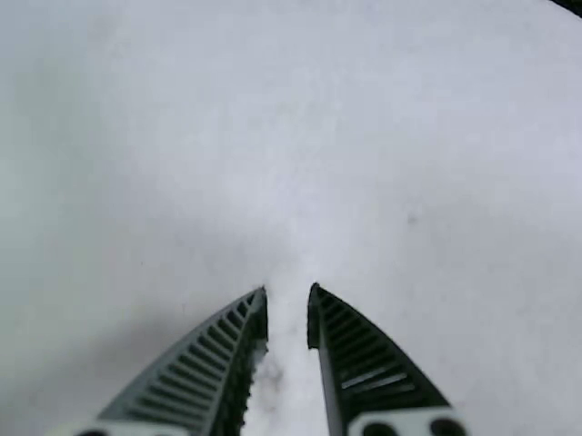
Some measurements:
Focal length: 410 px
sensor-to-point (x=267, y=387) distance - 0.15 m
point (x=436, y=281) z distance from camera - 0.17 m
distance point (x=436, y=281) to point (x=166, y=249) - 0.11 m
distance camera to point (x=166, y=249) - 0.16 m
line length point (x=510, y=262) to point (x=267, y=387) - 0.12 m
deeper of point (x=510, y=262) and point (x=389, y=14) - point (x=389, y=14)
